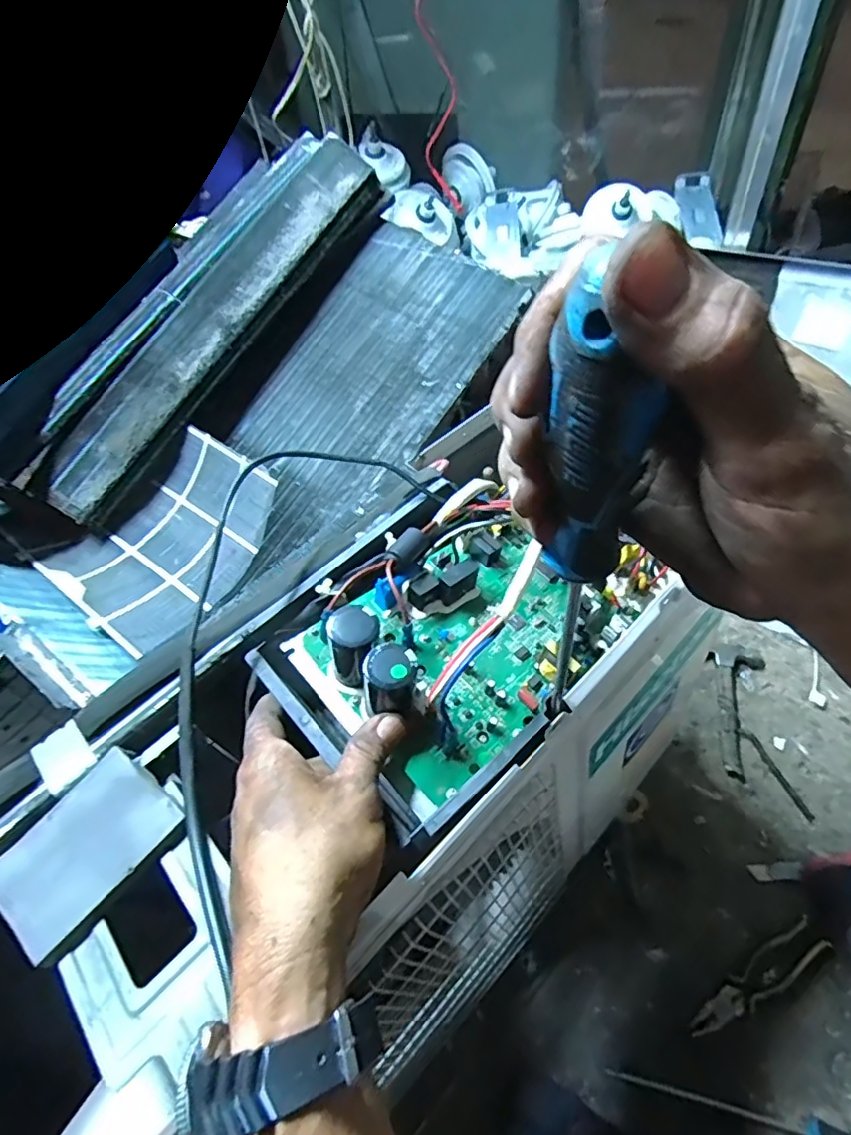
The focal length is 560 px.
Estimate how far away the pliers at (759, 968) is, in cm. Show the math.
Edges: (691, 1037), (817, 929)
Actual size parallel to the image plane ≈ 19.1 cm
Apparent size = sqrt((817 - 691)^2 + (1037 - 929)^2) = 166 px
Depth = focal length * actual size / apparent size = 560 * 19.1 / 166 = 64.4 cm
